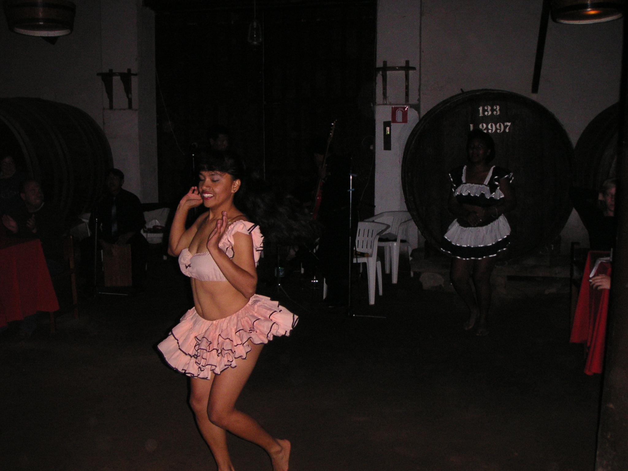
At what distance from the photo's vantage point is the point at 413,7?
239 inches

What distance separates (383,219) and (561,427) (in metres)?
3.46

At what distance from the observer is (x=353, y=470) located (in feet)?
8.07

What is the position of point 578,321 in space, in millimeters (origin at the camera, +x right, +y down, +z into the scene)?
(1549, 501, 3682)

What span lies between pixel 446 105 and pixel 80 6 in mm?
4431

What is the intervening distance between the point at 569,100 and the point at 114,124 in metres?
4.72

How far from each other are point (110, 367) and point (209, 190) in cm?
186

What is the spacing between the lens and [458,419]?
2.90m

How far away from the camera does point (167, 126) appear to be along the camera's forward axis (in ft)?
23.7

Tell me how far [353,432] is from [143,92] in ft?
17.4

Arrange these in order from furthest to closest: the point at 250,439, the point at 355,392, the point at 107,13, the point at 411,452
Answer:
the point at 107,13
the point at 355,392
the point at 411,452
the point at 250,439

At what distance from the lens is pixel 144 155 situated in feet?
23.2

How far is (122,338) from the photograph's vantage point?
415 centimetres

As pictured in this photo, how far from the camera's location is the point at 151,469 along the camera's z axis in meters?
2.48

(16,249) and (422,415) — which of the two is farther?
(16,249)

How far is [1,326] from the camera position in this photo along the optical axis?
12.5 ft

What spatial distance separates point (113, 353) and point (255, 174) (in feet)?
6.57

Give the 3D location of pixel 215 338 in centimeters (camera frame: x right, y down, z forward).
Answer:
(-34, 35, 214)

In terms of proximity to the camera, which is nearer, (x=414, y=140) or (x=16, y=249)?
(x=16, y=249)

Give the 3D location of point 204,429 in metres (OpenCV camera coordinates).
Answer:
(-0.38, 0.67, 2.16)

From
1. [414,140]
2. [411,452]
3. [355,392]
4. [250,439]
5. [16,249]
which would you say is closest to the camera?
[250,439]

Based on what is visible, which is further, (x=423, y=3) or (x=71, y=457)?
(x=423, y=3)

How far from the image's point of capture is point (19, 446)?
8.75ft
